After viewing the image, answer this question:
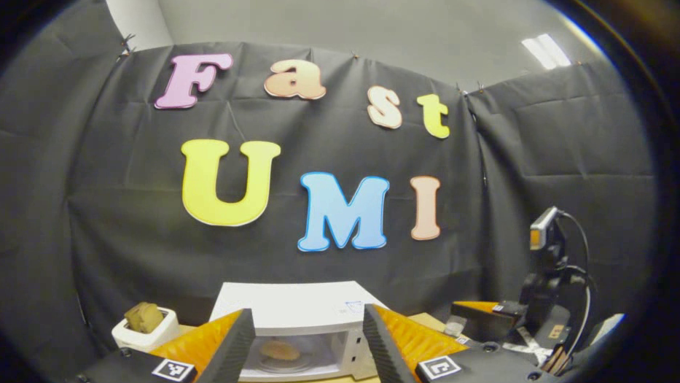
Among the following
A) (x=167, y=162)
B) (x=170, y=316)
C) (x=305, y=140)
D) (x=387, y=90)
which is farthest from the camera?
(x=387, y=90)

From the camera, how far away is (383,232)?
924 millimetres

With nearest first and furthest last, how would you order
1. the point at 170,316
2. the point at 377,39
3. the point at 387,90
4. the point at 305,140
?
the point at 170,316 → the point at 305,140 → the point at 387,90 → the point at 377,39

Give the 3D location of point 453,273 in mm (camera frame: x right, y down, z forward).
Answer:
(582, 446, 998)

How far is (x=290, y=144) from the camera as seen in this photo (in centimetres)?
83.9

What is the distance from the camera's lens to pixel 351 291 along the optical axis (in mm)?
618

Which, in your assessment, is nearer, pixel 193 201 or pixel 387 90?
pixel 193 201

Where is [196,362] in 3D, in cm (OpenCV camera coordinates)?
(-6.0, 8.5, 6.0)

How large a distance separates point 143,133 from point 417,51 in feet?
7.102

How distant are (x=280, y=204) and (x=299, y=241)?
16.6 centimetres

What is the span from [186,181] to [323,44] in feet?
5.201

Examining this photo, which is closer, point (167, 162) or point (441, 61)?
point (167, 162)

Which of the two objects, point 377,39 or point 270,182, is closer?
point 270,182

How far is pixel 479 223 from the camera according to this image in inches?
43.54

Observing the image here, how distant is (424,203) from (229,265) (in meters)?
0.856

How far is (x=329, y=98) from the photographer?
94.3cm

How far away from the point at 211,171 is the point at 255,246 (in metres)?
0.325

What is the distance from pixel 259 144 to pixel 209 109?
0.265 m

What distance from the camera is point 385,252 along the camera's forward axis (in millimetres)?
914

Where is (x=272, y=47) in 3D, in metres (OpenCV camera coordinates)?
(-0.291, -0.806, 0.902)

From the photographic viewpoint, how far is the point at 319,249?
0.825 meters

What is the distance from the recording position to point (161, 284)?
0.549m

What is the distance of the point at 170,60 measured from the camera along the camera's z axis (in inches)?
26.98
